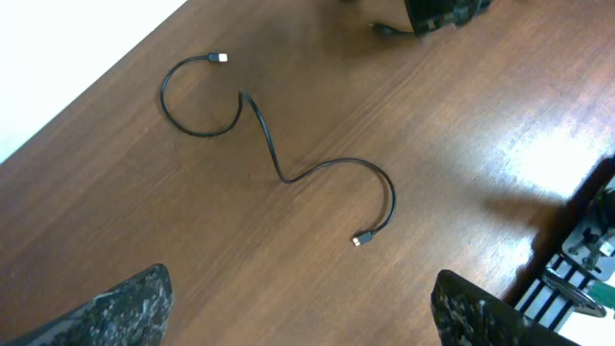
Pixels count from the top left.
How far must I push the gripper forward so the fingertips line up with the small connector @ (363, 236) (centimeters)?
31 centimeters.
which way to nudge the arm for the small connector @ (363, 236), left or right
Right.
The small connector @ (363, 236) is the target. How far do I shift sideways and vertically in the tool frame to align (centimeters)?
Right: 8 centimeters, down: 22 centimeters.
